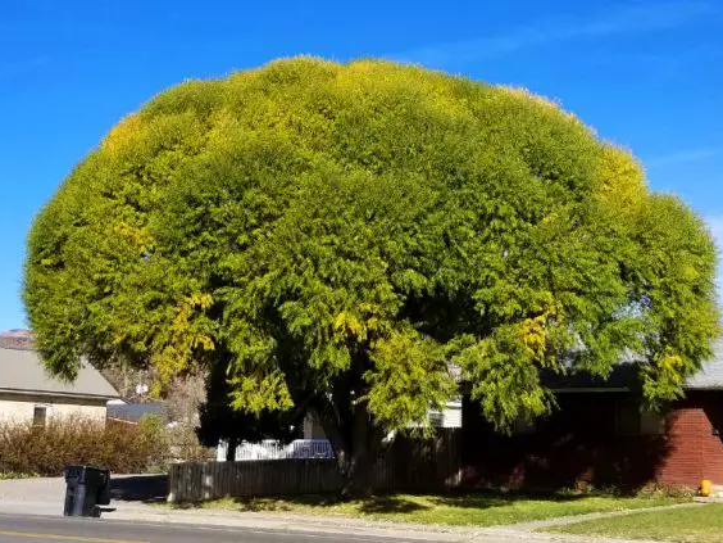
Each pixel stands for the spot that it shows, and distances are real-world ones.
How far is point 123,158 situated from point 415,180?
6945 millimetres

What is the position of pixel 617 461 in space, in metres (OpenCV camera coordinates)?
(7.24, 5.37, 27.74)

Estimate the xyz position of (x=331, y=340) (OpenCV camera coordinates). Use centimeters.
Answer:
(-60, 137, 1937)

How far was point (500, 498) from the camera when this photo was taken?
85.1ft

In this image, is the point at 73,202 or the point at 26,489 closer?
the point at 73,202

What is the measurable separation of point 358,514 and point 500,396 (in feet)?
14.6

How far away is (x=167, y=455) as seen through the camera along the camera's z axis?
41052 millimetres

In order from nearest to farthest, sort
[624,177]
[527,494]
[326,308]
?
[326,308] → [624,177] → [527,494]

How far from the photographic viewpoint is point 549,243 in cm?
2018

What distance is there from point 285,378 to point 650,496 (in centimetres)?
1102

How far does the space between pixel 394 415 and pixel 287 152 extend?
5.94m

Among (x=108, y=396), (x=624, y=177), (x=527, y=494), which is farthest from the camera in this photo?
(x=108, y=396)

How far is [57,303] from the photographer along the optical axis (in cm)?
2188

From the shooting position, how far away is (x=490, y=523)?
19.9 m

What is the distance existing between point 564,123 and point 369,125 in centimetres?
460

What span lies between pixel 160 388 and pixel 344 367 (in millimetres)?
4196

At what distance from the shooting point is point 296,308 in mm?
19311

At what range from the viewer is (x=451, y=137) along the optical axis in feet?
67.3

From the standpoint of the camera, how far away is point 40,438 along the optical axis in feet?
118

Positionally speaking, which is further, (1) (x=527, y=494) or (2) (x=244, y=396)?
(1) (x=527, y=494)

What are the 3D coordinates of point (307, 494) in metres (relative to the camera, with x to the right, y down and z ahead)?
(-1.51, 6.18, 27.14)

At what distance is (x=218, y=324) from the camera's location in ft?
69.2

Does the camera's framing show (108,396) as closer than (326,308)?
No
